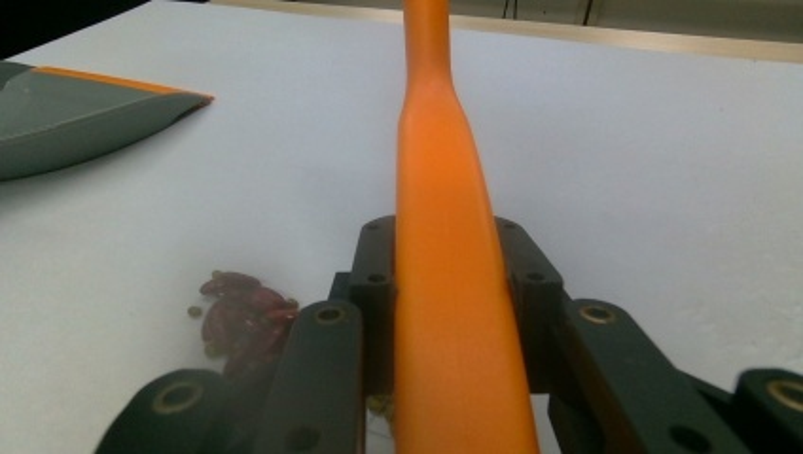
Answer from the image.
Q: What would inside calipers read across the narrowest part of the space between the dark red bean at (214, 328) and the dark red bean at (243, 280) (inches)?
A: 0.4
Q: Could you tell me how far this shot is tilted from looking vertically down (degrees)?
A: 46
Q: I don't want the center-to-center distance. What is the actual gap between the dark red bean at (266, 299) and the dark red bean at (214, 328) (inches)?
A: 0.4
